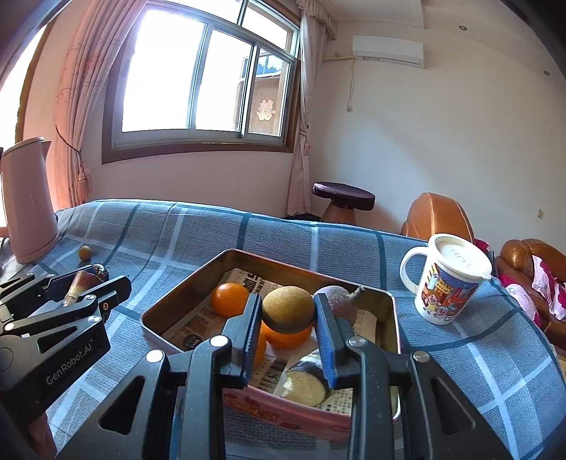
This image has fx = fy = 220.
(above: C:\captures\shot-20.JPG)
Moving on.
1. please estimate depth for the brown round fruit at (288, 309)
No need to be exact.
10 cm
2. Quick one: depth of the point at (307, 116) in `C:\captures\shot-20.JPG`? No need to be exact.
201 cm
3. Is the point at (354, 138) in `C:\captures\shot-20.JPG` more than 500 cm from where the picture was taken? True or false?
false
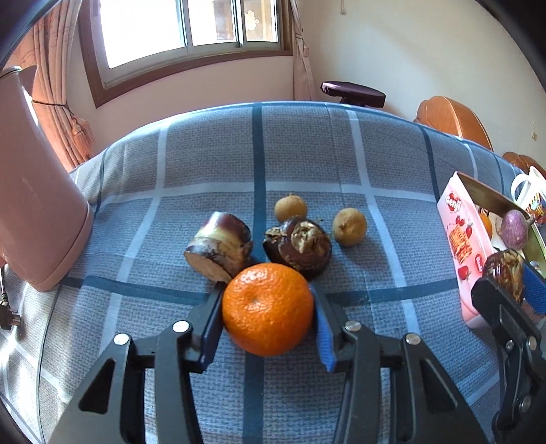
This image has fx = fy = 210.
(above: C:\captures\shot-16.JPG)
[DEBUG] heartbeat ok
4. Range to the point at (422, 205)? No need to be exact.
18 cm
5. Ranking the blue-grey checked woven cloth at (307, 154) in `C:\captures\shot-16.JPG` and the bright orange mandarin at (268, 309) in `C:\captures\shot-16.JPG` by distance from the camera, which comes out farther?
the blue-grey checked woven cloth
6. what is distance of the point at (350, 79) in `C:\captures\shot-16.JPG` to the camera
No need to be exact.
165 cm
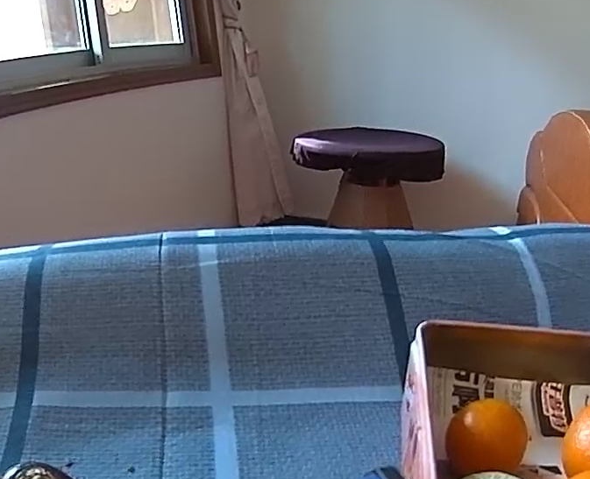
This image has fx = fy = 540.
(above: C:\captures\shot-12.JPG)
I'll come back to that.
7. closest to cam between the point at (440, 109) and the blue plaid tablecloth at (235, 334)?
the blue plaid tablecloth at (235, 334)
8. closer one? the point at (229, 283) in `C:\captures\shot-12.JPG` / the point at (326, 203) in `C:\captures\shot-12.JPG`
the point at (229, 283) in `C:\captures\shot-12.JPG`
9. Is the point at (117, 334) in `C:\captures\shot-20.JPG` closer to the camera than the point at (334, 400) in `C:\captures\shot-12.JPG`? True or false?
true
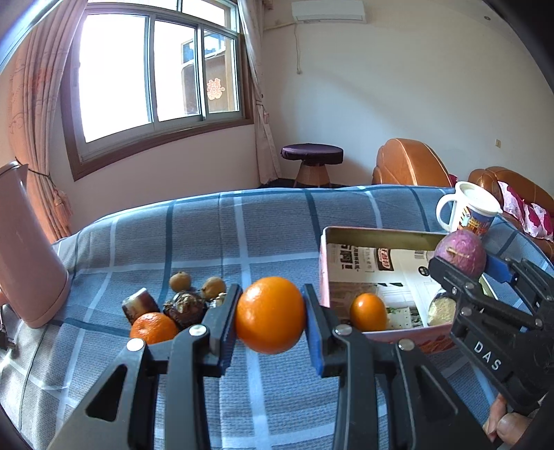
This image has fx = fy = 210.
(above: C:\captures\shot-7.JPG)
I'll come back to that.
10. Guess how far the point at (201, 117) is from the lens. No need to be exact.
146 cm
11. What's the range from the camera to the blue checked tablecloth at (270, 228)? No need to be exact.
29 cm
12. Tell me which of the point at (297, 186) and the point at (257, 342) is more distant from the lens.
the point at (297, 186)
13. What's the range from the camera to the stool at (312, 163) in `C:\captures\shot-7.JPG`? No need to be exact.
186 cm
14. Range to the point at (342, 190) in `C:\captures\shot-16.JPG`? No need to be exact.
18 cm
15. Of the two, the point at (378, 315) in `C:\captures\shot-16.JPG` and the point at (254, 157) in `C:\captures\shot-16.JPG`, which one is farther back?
the point at (254, 157) in `C:\captures\shot-16.JPG`
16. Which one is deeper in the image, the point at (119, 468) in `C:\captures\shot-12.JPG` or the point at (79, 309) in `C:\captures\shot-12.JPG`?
the point at (79, 309) in `C:\captures\shot-12.JPG`
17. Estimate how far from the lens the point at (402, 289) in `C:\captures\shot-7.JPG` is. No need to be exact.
21 cm
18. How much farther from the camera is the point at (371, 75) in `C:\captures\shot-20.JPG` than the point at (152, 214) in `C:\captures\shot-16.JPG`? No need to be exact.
153 cm
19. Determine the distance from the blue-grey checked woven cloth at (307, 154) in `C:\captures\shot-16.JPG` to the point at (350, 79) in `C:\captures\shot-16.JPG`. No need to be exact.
232 cm
